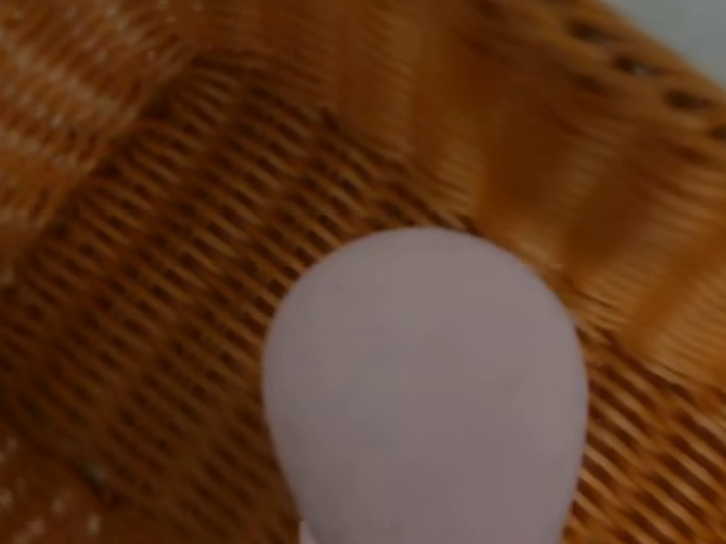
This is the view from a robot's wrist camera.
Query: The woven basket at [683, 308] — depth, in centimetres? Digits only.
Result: 22.0
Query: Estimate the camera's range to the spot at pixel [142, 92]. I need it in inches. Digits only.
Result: 10.3
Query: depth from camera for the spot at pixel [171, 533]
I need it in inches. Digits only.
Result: 9.9
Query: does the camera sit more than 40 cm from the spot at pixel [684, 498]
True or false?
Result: false
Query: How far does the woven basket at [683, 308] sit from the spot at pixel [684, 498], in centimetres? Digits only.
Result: 5.4
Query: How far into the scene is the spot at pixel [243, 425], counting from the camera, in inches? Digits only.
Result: 9.9
